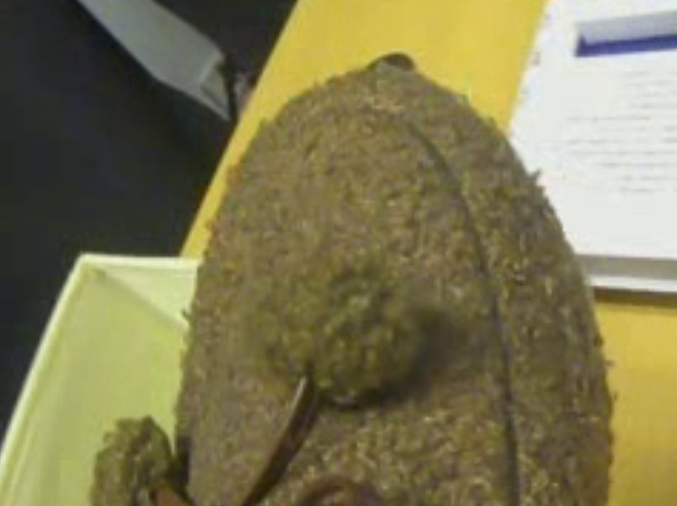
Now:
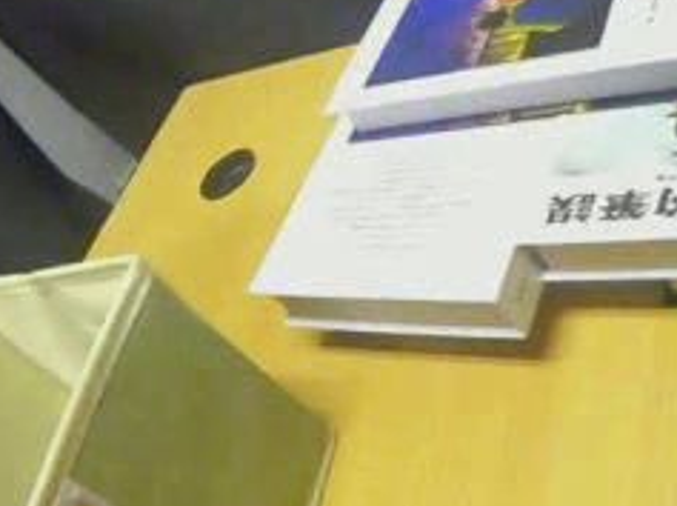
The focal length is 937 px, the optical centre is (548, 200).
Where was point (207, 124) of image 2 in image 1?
[340, 24]
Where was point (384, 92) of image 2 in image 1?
[628, 1]
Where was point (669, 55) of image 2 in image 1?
out of view
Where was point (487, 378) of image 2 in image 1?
out of view
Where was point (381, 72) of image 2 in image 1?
out of view
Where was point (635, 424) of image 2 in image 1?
out of view
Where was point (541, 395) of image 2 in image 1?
out of view
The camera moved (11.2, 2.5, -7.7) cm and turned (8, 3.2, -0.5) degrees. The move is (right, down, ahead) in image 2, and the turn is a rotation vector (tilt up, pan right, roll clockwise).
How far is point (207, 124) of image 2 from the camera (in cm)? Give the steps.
Same point in image 1: (340, 24)
Lens distortion: too large to triangulate
Depth ≈ 82.3 cm
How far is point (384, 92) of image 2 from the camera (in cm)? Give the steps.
Same point in image 1: (628, 1)
Lens distortion: too large to triangulate
Depth ≈ 53.5 cm
